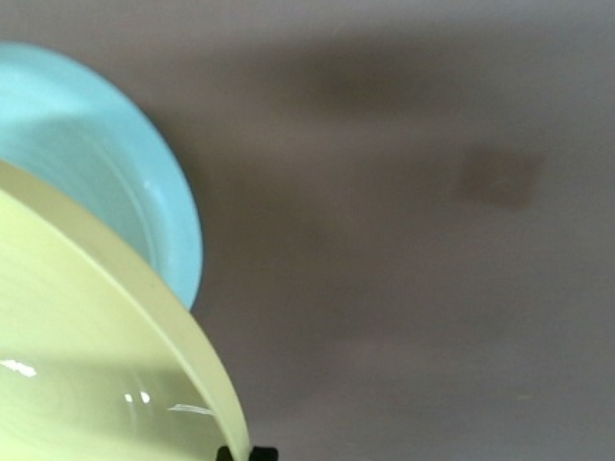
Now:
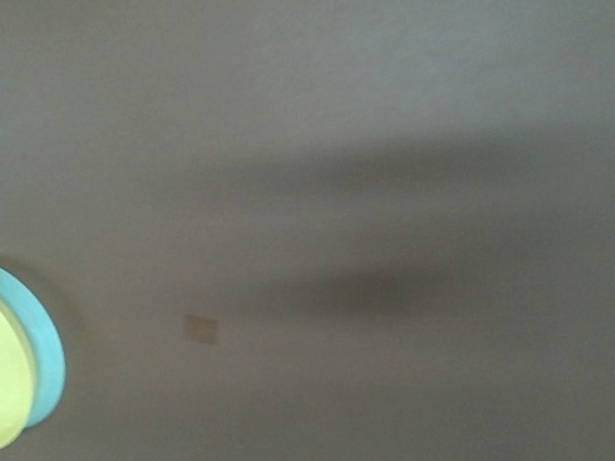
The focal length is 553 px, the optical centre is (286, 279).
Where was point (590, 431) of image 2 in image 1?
out of view
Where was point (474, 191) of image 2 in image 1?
out of view
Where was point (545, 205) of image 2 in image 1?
out of view
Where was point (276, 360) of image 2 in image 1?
out of view
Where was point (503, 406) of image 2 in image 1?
out of view
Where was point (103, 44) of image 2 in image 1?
out of view
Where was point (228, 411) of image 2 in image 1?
[516, 333]
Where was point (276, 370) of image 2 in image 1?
out of view
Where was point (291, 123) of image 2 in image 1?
out of view
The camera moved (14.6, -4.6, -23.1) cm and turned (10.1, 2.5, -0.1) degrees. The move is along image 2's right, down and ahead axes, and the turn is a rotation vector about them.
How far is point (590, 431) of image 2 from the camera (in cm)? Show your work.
Match in image 1: out of view, so can't triangulate
Depth ≈ 41.2 cm
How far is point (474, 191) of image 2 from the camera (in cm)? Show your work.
Match in image 1: out of view, so can't triangulate
Depth ≈ 38.0 cm
